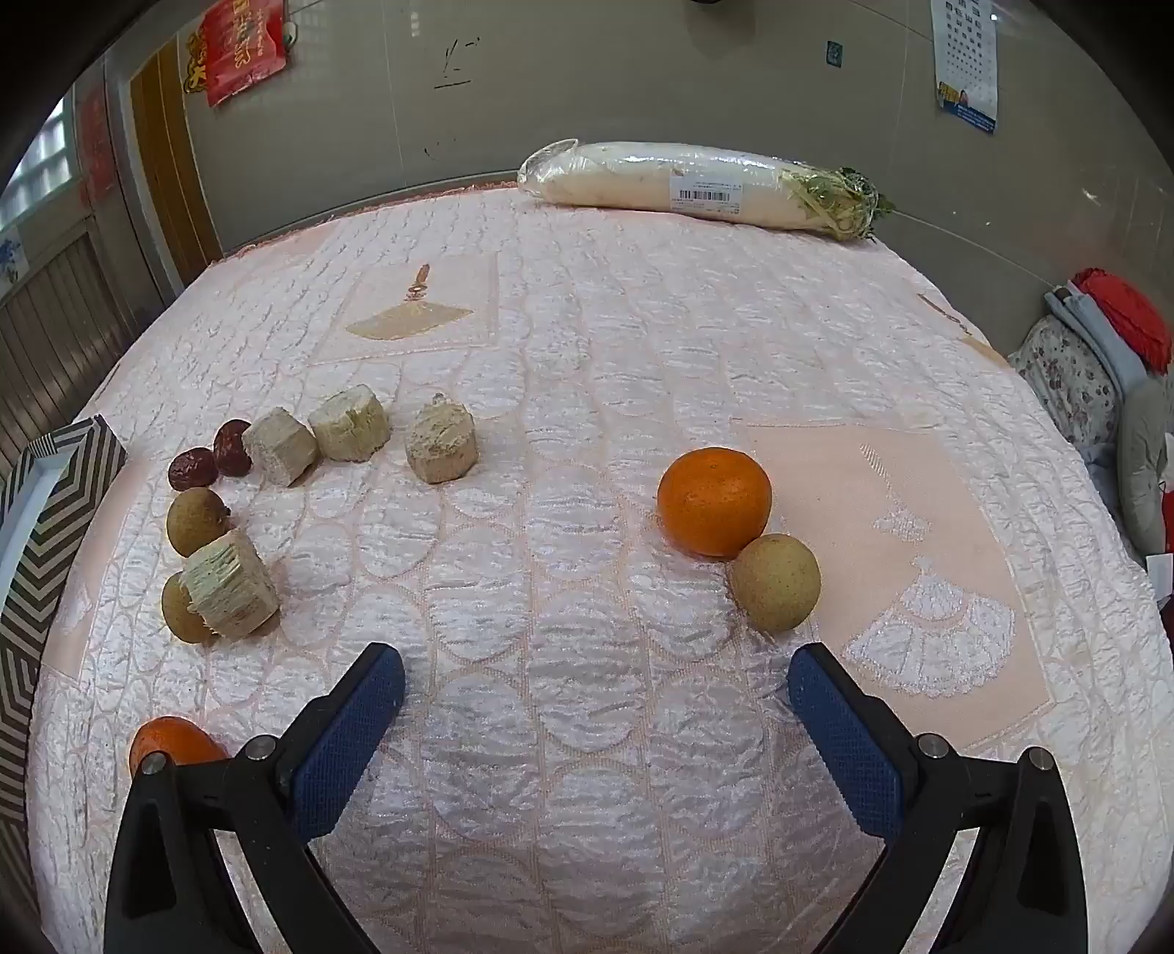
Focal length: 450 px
Suppose the smaller orange @ (715, 492) and the brown round fruit @ (234, 461) swapped spots. In the image, which side of the smaller orange @ (715, 492) would the brown round fruit @ (234, 461) then be on: right or left?
right

Does a push to the left in the image carry the smaller orange @ (715, 492) toward or away from the brown round fruit @ (234, 461)?
toward

